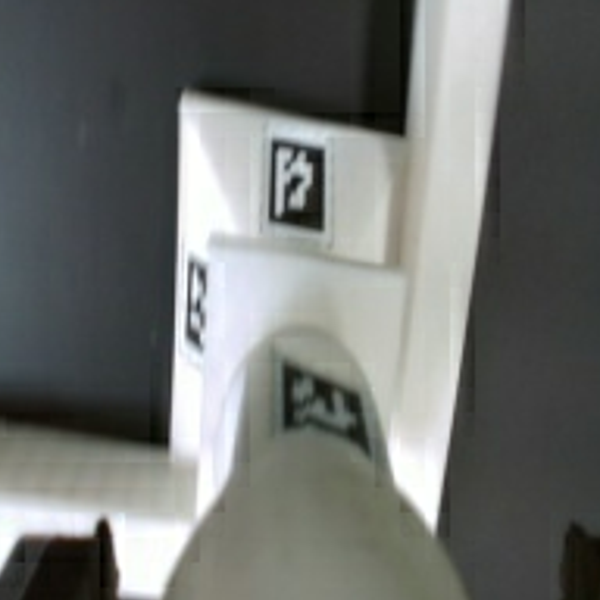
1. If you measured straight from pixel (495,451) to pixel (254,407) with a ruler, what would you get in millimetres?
Approx. 154 mm
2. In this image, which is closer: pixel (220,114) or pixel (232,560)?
Pixel (232,560)
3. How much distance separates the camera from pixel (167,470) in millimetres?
Approx. 198 mm
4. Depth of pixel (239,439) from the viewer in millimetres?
Approx. 111 mm
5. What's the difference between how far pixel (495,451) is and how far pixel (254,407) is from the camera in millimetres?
Approx. 115 mm
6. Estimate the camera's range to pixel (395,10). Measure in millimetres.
Approx. 185 mm
